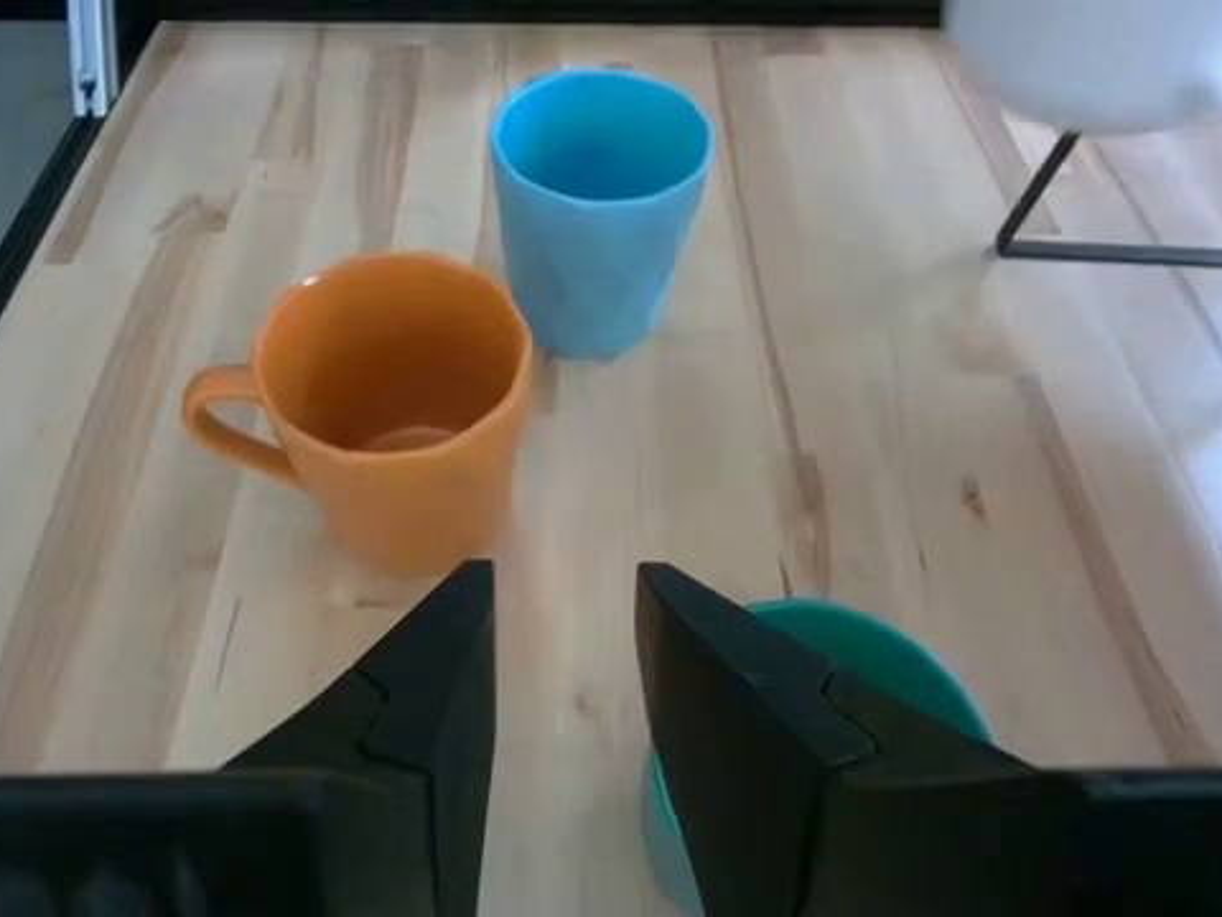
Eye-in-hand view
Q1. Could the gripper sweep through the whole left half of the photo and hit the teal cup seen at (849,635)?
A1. No.

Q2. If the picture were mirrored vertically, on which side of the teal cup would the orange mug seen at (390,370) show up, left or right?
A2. Left.

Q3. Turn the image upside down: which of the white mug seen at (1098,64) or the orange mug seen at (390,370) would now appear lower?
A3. The white mug.

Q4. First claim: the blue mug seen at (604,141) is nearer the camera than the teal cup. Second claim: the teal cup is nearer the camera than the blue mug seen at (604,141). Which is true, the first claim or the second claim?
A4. The second claim.

